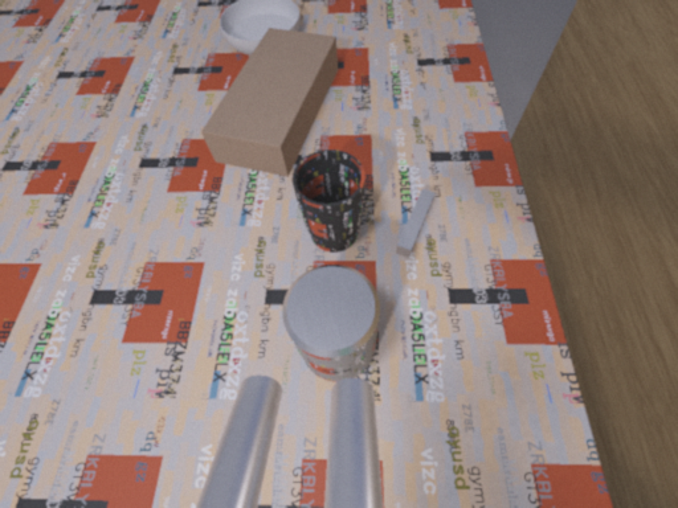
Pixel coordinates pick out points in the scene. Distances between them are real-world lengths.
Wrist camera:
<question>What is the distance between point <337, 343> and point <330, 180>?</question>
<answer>7.9 in</answer>
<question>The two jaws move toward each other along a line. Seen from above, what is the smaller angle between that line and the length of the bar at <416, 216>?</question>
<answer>67 deg</answer>
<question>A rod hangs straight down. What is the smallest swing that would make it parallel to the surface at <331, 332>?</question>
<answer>90 deg</answer>
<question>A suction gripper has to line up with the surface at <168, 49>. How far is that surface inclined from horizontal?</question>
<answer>0 deg</answer>
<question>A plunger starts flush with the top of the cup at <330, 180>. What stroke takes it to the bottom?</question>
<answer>3.8 in</answer>
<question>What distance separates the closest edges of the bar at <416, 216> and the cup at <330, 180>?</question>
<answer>1.8 in</answer>
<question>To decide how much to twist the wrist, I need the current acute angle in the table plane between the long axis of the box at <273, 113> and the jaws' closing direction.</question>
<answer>75 deg</answer>
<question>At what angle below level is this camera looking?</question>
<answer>61 deg</answer>
